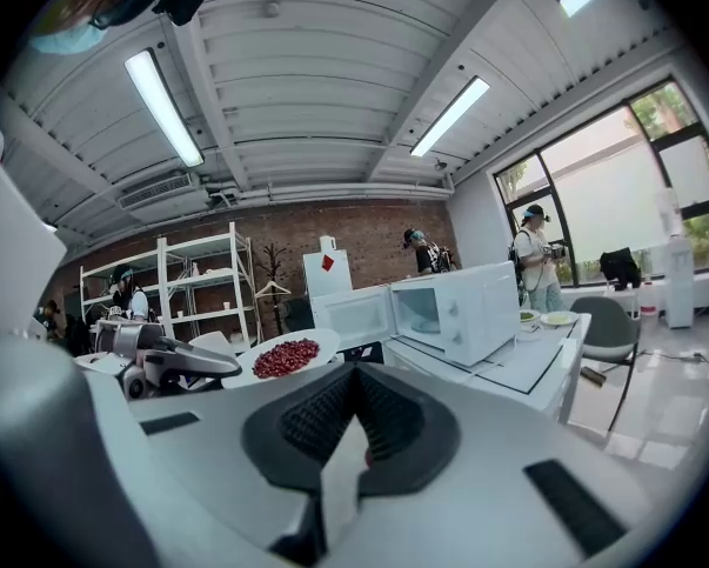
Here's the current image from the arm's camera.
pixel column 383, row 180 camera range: 2.60 m
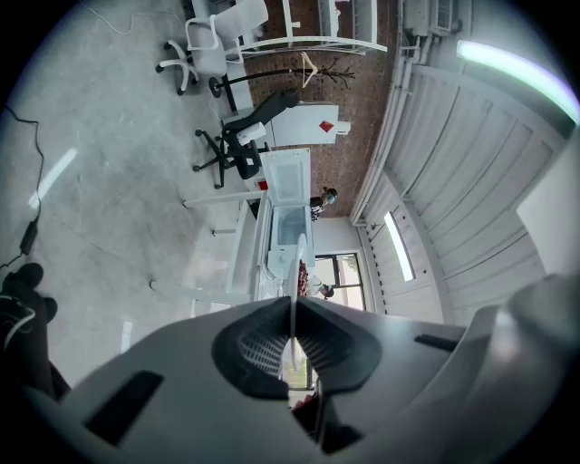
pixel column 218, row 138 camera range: 1.23 m
